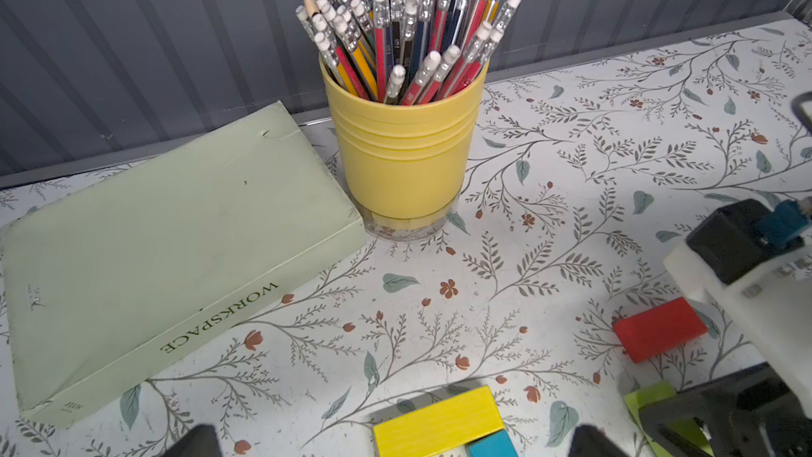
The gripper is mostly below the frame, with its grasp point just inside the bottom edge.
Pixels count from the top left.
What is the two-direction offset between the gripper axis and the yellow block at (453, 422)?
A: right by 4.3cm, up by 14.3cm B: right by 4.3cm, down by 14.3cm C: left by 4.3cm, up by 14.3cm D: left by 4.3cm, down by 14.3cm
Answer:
B
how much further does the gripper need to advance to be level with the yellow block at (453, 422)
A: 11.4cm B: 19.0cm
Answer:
A
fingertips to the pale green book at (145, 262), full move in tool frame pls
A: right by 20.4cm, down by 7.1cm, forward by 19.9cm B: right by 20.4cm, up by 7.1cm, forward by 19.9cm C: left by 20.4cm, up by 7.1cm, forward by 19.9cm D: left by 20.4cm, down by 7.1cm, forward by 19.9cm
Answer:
D
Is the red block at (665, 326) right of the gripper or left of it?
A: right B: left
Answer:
A
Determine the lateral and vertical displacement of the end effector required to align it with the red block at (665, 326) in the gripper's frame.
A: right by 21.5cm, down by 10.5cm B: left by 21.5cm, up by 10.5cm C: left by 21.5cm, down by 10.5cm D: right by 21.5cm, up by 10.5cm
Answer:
A
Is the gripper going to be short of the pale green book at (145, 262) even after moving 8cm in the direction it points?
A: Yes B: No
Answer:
A
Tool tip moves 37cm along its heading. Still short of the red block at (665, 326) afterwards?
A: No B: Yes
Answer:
A
